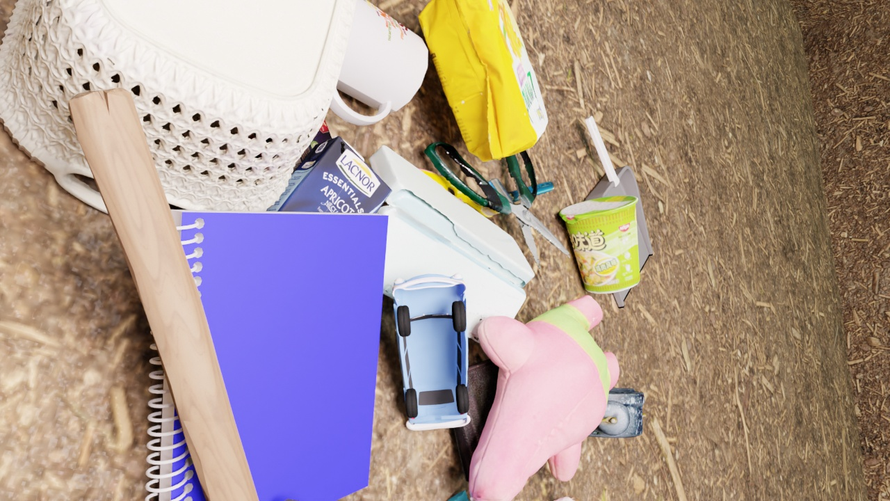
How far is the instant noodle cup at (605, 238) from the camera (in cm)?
81.5
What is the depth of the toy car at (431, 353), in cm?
52.0
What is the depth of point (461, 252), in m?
0.544
